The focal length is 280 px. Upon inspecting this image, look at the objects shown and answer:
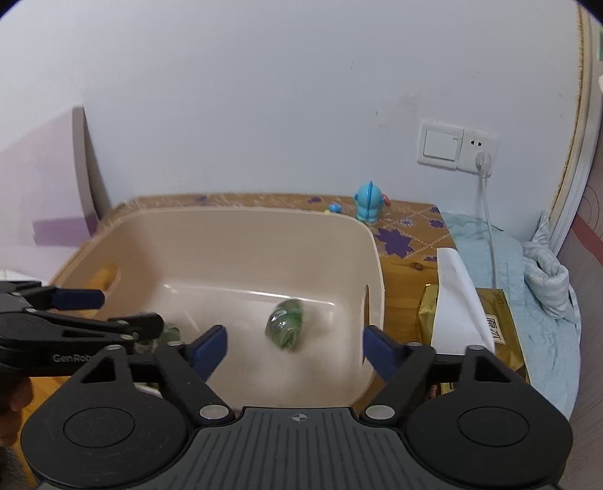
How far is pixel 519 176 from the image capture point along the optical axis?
0.46 m

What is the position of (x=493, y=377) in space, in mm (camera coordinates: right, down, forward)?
(62, 36, 69)

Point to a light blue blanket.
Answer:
(543, 271)

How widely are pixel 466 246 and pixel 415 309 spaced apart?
0.738 ft

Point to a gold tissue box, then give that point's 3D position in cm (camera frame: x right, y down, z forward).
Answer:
[486, 320], at (16.8, 5.0, 20.9)

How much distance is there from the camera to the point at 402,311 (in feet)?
1.08

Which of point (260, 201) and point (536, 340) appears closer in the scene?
point (536, 340)

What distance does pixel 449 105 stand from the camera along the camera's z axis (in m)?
0.41

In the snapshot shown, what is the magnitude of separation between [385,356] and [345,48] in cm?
50.2

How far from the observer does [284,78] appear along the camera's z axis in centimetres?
43.3

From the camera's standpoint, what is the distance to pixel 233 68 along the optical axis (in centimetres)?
42.6

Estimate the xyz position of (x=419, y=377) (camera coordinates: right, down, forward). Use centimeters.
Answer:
(3.4, 3.2, 7.1)

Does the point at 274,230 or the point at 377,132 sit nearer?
the point at 274,230

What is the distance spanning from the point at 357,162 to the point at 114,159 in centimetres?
59.8

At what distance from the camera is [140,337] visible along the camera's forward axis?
0.519 ft

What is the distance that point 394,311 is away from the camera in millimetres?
331

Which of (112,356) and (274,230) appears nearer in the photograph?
(112,356)

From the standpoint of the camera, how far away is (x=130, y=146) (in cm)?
54.8

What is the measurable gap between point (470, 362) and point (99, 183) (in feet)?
2.85
